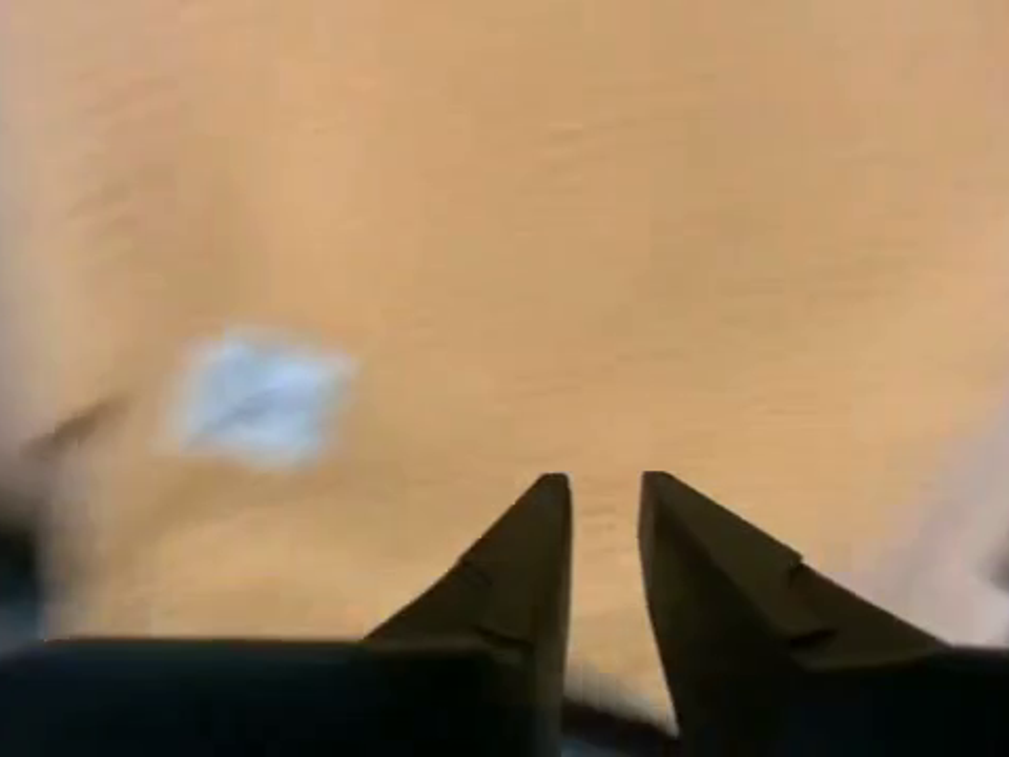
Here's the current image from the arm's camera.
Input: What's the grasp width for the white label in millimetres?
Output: I'd say 44 mm.
